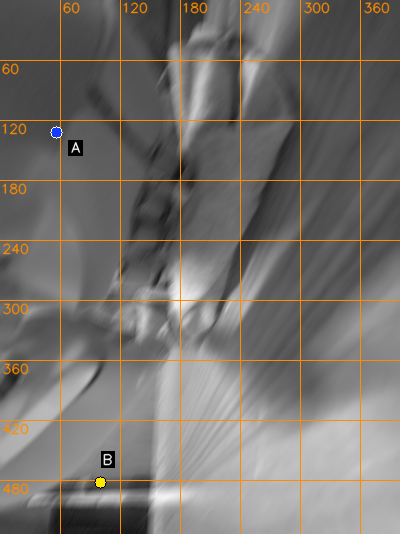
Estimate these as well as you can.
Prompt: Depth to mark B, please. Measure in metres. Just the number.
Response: 1.57

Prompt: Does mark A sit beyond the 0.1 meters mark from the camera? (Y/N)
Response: N

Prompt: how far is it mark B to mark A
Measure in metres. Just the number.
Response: 2.10

